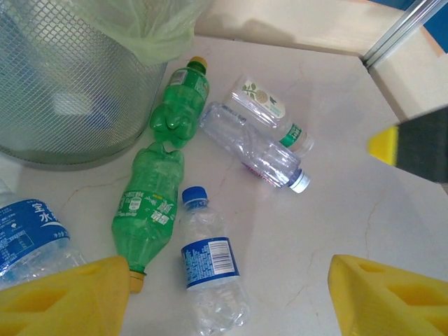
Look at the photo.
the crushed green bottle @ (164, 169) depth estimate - 0.31 m
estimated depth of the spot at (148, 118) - 0.36 m
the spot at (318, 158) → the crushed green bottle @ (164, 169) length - 0.30 m
